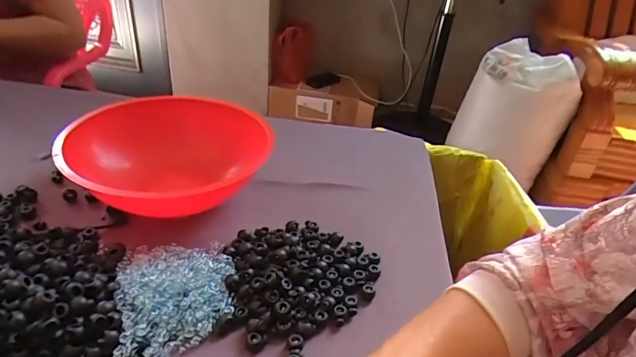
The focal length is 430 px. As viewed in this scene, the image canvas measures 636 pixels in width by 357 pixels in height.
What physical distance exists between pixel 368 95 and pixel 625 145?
0.95m

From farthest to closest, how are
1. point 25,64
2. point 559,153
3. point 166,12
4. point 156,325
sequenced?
1. point 166,12
2. point 559,153
3. point 25,64
4. point 156,325

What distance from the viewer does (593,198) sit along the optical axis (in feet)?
4.83

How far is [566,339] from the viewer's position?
297 mm

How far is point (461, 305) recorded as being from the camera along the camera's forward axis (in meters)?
0.29

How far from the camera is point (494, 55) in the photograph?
1.54 meters

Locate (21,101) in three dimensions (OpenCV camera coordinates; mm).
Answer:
(-525, -136, 755)

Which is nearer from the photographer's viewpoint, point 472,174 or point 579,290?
point 579,290

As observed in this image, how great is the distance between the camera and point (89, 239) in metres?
0.46

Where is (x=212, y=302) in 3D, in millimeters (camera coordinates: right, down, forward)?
(-99, 117, 403)

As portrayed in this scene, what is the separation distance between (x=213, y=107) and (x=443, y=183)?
0.50 m

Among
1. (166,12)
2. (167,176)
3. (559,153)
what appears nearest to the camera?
(167,176)

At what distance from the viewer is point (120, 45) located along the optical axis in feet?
6.09

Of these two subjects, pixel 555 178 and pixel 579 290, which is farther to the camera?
pixel 555 178

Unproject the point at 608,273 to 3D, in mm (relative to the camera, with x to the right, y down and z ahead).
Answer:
(184, 60, 269)

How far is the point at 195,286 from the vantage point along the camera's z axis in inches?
15.97

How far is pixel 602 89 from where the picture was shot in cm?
136.2

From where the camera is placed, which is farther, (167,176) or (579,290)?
(167,176)

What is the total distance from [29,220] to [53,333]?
0.21m

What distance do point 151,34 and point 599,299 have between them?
1.83 m

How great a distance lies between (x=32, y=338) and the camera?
340mm

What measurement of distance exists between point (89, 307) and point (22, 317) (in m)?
0.05

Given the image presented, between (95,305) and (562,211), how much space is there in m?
0.96
